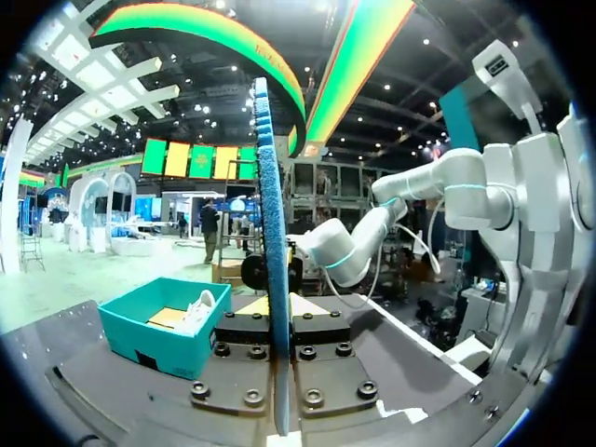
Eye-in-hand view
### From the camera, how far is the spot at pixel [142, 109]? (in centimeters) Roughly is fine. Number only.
422

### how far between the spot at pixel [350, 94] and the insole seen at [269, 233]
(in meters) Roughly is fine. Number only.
5.01

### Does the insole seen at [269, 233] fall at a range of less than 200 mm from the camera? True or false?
true

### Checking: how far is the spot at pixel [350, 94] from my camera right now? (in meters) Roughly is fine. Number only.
3.80

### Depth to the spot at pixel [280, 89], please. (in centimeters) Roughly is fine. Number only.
400

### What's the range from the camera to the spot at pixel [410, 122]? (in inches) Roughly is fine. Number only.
196

